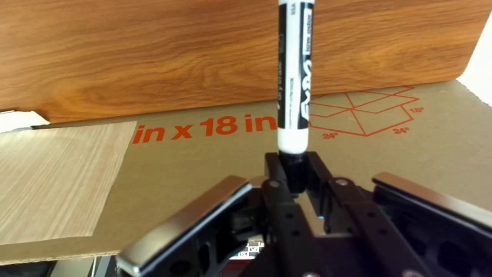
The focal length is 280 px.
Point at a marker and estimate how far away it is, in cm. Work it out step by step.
Pixel: (293, 62)
Edge pixels: (277, 76), (310, 77)
Size in the image = √((310 − 277)² + (77 − 76)²) = 33 px
Real size ≈ 1.7 cm
Depth = focal length × real size / size in the image = 280 × 1.7 / 33 = 14.4 cm
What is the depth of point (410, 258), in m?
0.074
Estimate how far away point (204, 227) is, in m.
0.100
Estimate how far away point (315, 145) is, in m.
0.266
